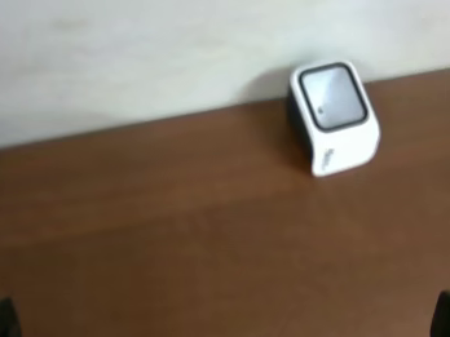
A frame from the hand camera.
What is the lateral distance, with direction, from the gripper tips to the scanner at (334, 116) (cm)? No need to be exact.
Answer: 13 cm right
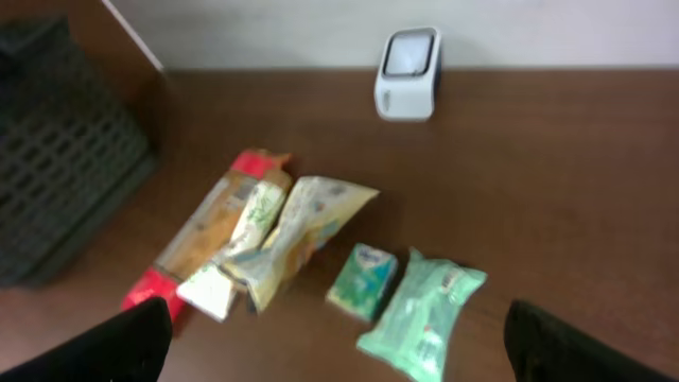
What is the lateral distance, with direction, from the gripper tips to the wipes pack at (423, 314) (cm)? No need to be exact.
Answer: 8 cm right
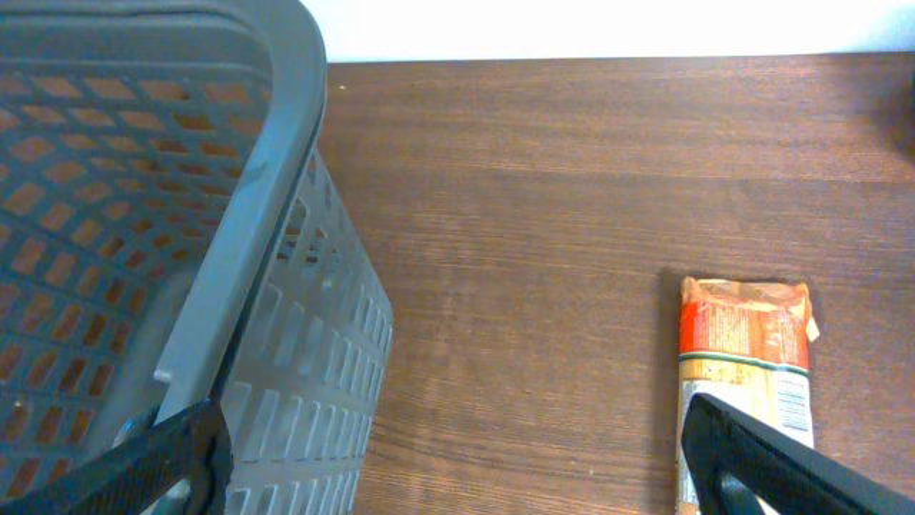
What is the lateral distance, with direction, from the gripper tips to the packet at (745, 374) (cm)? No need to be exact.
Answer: 20 cm right
